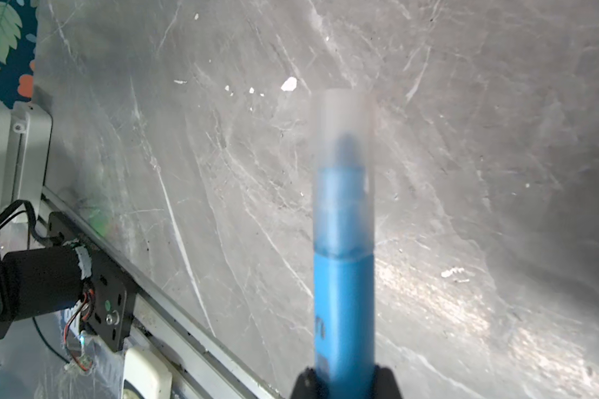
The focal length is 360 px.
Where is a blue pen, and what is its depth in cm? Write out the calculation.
Pixel: (340, 295)
Endpoints: (315, 303), (373, 303)
Size in pixels = 373 - 315 = 58 px
Real size: about 1.3 cm
Distance = focal length * real size / size in pixels = 360 * 1.3 / 58 = 8.1 cm
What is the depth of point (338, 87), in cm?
21.8
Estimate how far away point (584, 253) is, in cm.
15.0
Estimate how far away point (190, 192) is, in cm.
30.3
